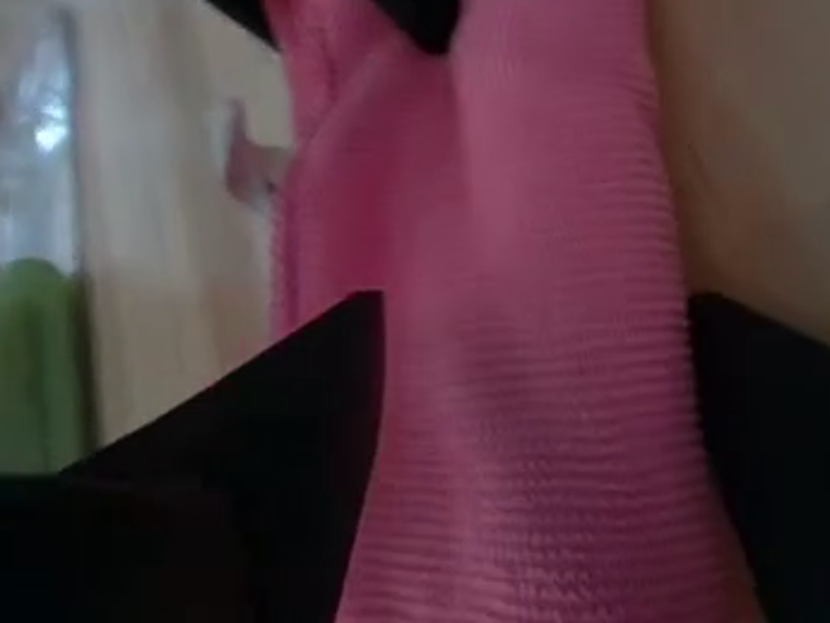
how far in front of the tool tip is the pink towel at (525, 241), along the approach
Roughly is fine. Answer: Close to 0.01 m.
